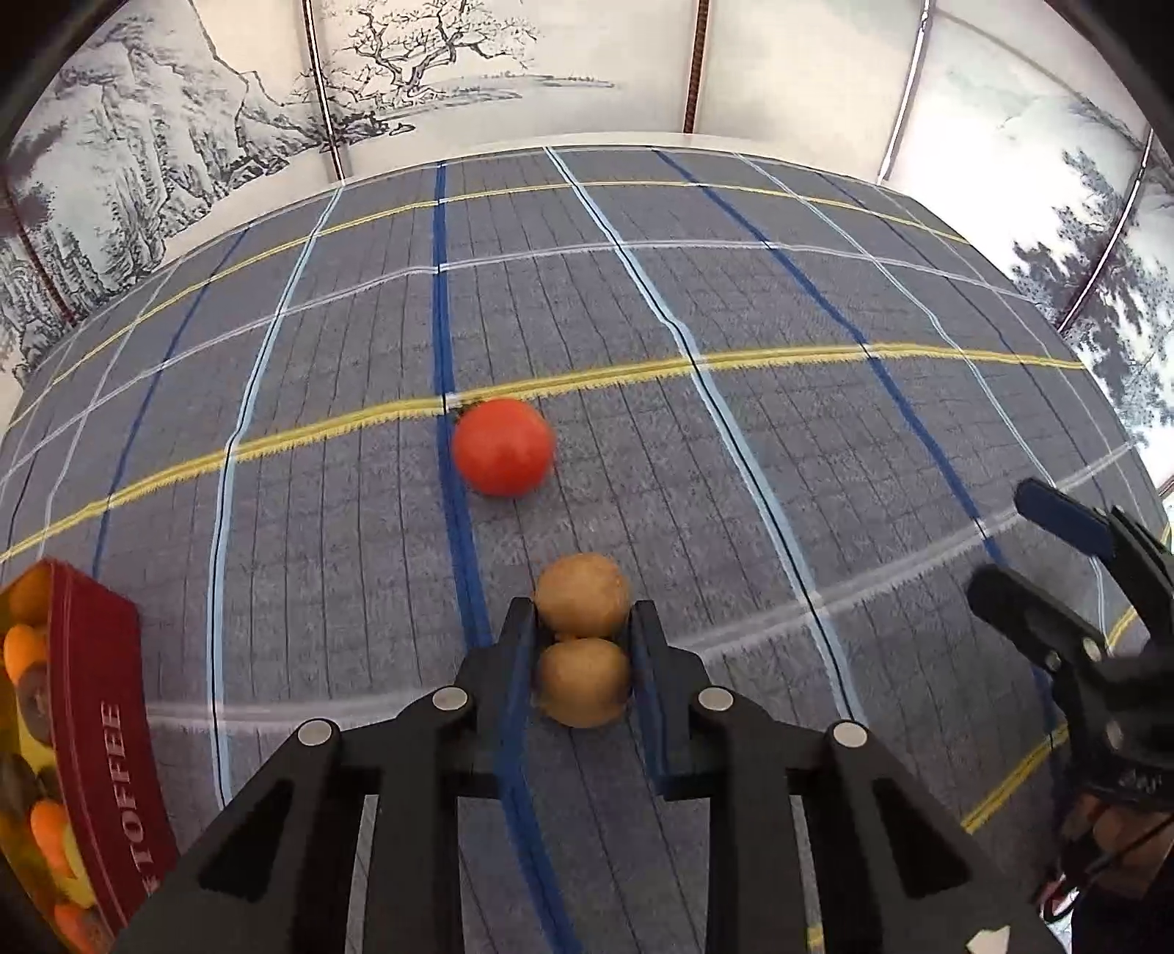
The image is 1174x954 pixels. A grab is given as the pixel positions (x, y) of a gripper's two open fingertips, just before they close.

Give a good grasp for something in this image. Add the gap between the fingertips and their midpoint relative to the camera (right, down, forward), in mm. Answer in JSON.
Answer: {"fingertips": [[428, 482], [586, 448]], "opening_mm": 54, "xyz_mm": [-25, -11, 146]}

